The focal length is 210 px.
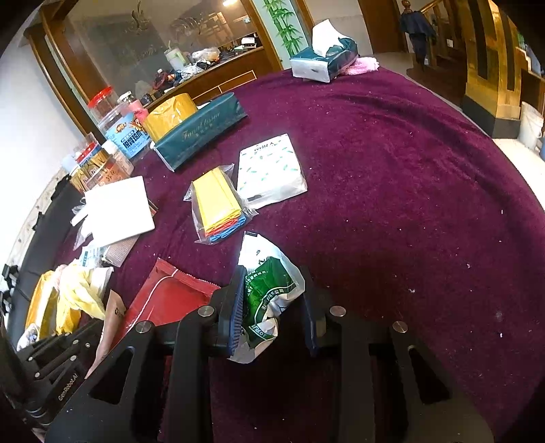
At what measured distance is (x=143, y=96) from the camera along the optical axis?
3.550 ft

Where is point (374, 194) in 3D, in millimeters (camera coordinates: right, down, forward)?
(79, -21, 143)

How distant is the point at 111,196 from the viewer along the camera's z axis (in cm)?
19.4

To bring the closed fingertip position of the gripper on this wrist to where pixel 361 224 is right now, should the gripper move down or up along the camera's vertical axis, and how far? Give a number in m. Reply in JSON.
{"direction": "up", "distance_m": 0.036}

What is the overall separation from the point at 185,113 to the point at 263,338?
350 mm

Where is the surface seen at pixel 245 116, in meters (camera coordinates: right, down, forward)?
(-0.038, -0.168, 0.301)

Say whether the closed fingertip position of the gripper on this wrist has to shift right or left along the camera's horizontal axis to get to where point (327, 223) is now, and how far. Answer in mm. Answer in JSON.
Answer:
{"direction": "right", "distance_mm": 40}

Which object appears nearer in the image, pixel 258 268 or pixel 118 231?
pixel 258 268

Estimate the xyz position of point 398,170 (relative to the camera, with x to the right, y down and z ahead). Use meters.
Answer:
(0.107, -0.043, 0.148)

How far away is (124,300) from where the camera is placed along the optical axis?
0.170 metres

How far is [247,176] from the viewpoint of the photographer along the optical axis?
17.5 cm

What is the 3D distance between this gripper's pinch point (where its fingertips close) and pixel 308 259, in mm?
28

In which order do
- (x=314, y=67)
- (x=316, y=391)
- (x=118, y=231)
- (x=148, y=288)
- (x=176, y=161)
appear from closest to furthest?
(x=316, y=391), (x=148, y=288), (x=118, y=231), (x=176, y=161), (x=314, y=67)

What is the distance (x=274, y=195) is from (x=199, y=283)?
3.42 inches

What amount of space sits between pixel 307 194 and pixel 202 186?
10.0cm

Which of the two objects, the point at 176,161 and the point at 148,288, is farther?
the point at 176,161

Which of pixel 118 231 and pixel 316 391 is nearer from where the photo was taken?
pixel 316 391

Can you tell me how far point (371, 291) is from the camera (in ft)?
0.343

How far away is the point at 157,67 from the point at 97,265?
138.8 cm

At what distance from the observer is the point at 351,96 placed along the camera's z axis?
0.256 m

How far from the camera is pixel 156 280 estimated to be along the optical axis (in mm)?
150

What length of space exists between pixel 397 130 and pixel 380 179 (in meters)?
0.084

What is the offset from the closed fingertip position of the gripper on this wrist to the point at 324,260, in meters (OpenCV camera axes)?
(0.034, -0.013, -0.001)

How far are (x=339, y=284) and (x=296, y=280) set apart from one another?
3.0 cm

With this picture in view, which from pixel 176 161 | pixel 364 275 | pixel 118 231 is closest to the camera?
pixel 364 275

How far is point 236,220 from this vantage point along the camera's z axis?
16.1 cm

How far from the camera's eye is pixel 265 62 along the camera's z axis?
2.817ft
